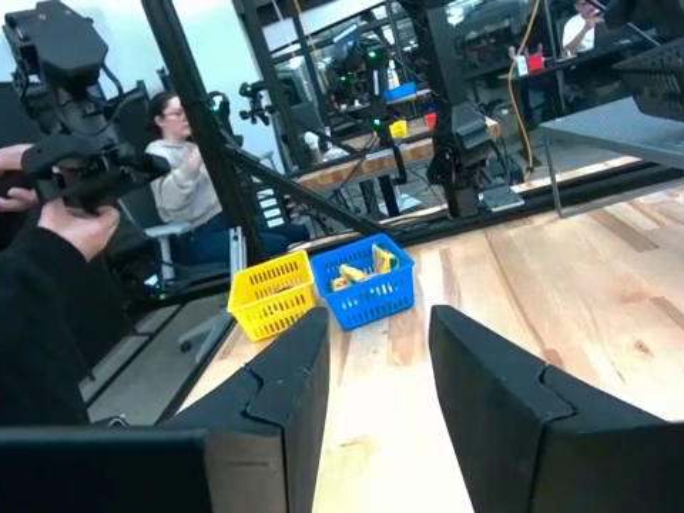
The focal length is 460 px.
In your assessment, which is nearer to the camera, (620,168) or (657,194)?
(657,194)

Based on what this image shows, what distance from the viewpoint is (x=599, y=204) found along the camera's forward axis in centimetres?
67.2

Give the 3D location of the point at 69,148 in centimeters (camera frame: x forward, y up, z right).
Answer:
(38.0, 8.9, -22.4)

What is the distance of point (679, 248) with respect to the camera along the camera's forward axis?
1.602ft

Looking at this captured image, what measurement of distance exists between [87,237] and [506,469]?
439 millimetres

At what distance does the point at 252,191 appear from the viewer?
768 mm

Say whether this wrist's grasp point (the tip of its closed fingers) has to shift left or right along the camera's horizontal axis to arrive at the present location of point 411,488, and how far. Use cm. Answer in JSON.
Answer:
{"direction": "right", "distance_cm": 3.6}

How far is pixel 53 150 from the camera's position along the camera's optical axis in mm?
382

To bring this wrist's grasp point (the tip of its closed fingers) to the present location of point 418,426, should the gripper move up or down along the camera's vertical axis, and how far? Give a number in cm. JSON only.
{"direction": "down", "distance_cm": 11.8}

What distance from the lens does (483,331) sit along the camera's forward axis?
8.9 cm

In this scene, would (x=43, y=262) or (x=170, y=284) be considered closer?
(x=43, y=262)

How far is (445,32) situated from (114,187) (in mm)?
477

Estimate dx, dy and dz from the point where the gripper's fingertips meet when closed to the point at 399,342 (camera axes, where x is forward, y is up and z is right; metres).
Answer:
(0.384, -0.074, 0.050)

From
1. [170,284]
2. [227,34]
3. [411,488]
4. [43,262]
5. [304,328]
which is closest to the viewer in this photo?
[304,328]

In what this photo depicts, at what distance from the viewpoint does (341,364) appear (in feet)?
1.611

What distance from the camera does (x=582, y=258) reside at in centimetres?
53.3

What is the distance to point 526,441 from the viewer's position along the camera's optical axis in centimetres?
6.2

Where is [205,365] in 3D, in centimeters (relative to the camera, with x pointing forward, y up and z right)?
(57.9, -13.6, -16.9)

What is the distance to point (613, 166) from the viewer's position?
0.728 metres

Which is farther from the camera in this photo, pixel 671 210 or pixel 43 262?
pixel 671 210

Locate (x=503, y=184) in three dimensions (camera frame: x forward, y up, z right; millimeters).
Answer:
(808, 127, 284)

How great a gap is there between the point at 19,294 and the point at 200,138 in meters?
0.398

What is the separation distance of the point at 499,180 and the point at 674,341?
504 millimetres

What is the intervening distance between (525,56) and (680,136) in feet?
11.831

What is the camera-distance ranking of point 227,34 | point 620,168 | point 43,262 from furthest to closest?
point 227,34 > point 620,168 > point 43,262

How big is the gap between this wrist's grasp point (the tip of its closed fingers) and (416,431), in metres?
0.288

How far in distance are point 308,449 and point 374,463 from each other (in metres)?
0.300
